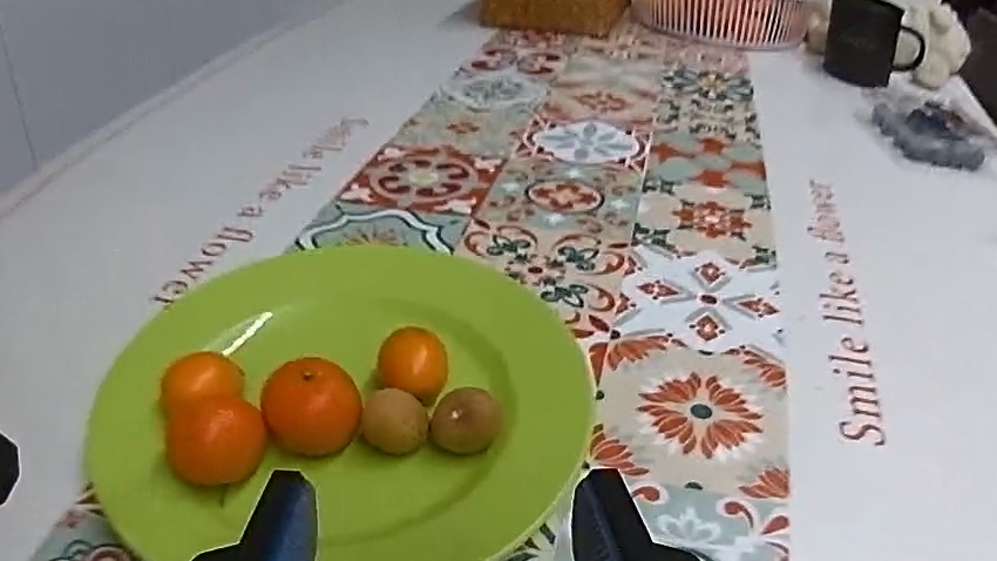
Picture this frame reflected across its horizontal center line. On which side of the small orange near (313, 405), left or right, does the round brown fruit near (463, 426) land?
right

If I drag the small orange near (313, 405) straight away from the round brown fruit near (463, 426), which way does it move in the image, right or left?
left

